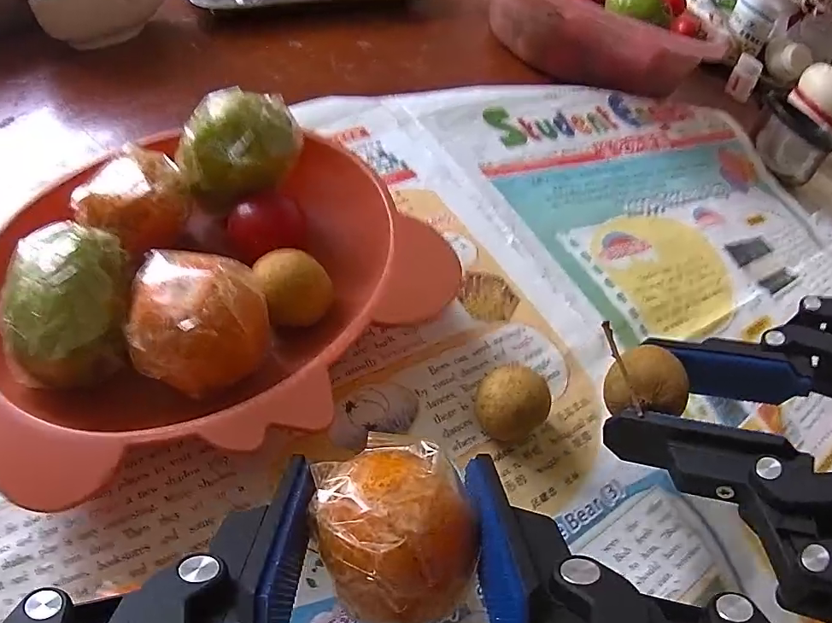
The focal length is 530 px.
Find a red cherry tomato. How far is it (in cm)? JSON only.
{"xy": [266, 223], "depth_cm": 17.3}
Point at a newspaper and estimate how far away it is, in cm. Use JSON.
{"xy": [650, 234], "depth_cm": 24.0}
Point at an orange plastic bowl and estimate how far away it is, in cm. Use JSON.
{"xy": [52, 450], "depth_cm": 11.6}
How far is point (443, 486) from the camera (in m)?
0.101
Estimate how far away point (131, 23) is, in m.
0.286
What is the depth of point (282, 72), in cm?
28.4
